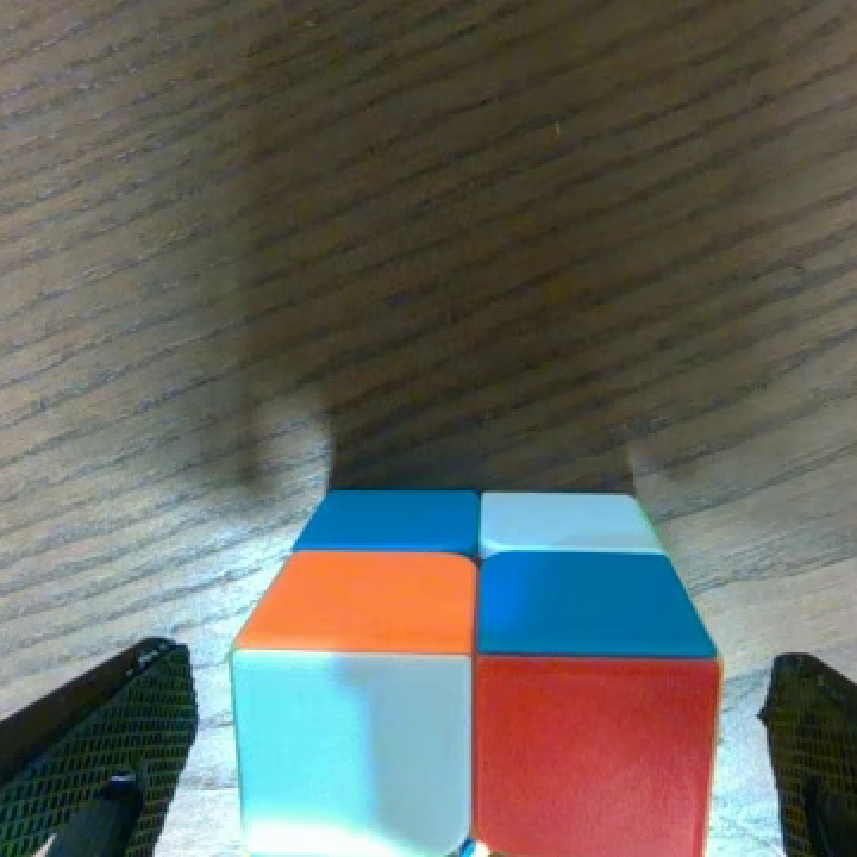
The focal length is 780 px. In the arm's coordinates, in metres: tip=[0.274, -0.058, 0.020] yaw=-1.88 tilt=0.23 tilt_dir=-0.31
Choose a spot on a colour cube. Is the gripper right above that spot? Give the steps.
Colour cube: at (477, 703)
Spot straight below the gripper: (472, 708)
Gap right in the image: about 0.000 m
Gap up in the image: about 0.012 m
Image right, in the arm's axes = (cos(yaw), sin(yaw)) = (cos(-1.88), sin(-1.88)) = (-0.304, -0.953)
Image up, in the arm's axes = (-sin(yaw), cos(yaw)) = (0.953, -0.304)
Move = gap right * image right + gap up * image up = 0.000 * (-0.304, -0.953) + 0.012 * (0.953, -0.304) = (0.011, -0.004) m
Goal = tip + move = (0.274, -0.058) + (0.011, -0.004) = (0.285, -0.062) m
Distance to move = sqrt(0.011^2 + (-0.004)^2) = 0.012 m
Lined up (within 0.02 m)? 0.012 < 0.02, so yes
